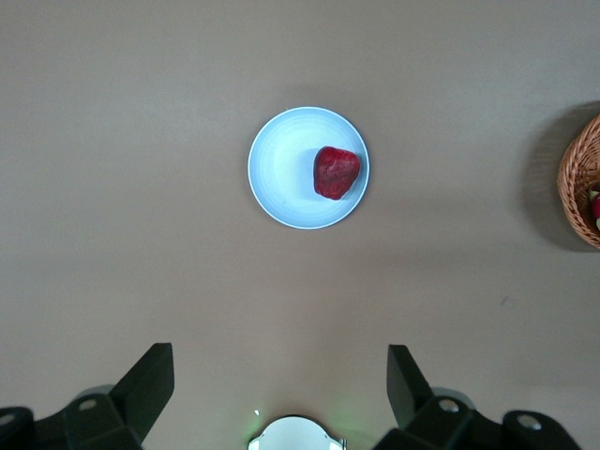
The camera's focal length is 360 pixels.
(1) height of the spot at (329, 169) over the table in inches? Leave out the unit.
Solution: 2.1
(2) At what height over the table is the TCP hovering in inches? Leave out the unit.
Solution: 19.0
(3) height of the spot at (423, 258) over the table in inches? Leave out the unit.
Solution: 0.0
